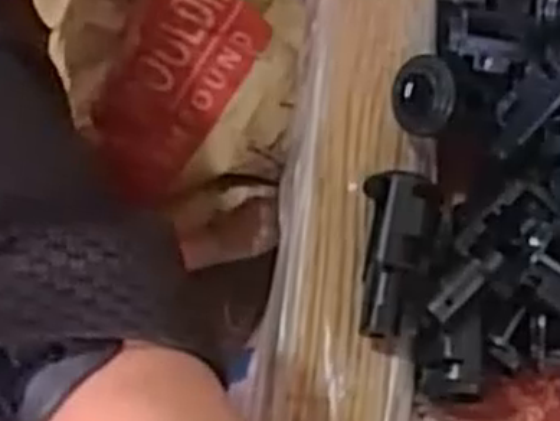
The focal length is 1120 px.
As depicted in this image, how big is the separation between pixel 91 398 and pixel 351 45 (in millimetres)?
210

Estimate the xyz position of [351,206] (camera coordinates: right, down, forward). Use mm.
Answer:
(25, -1, 383)

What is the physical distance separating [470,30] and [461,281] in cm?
10.0

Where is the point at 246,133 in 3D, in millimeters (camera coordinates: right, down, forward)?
(-27, -63, 918)

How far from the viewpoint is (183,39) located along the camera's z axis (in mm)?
908

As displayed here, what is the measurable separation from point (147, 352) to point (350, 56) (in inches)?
7.59

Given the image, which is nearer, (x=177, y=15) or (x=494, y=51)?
(x=494, y=51)

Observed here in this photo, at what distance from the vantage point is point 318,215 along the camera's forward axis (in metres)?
0.385

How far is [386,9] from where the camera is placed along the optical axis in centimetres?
41.5

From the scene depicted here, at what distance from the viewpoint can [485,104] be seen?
0.384 meters

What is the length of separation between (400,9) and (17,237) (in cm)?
21.2

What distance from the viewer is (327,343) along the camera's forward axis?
0.368m

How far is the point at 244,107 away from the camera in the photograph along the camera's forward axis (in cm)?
91.9

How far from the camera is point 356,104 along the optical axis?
39.8cm

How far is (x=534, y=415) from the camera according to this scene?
14.64 inches

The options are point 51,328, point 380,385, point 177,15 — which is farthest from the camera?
point 177,15

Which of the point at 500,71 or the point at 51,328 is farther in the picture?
the point at 500,71

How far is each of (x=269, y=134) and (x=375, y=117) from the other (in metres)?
0.529

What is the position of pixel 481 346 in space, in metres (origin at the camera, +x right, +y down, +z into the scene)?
(0.065, 0.044, 0.357)

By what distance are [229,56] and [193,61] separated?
30 millimetres

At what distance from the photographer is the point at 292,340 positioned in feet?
1.218

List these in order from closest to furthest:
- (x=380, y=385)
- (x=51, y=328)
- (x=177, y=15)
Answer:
(x=51, y=328), (x=380, y=385), (x=177, y=15)

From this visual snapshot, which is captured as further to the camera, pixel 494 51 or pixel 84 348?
pixel 494 51
